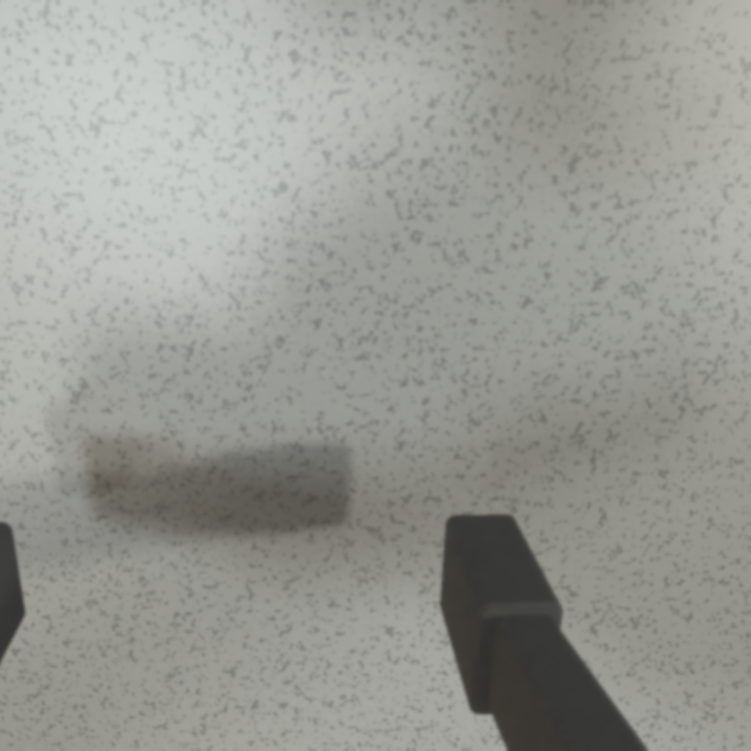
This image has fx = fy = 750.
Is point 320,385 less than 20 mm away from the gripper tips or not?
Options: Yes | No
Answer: No
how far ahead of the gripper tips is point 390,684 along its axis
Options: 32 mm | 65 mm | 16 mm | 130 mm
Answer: 32 mm
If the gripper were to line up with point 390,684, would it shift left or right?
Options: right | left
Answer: right
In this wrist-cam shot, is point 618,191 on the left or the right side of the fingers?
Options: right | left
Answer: right
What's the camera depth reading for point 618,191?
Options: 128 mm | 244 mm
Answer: 128 mm
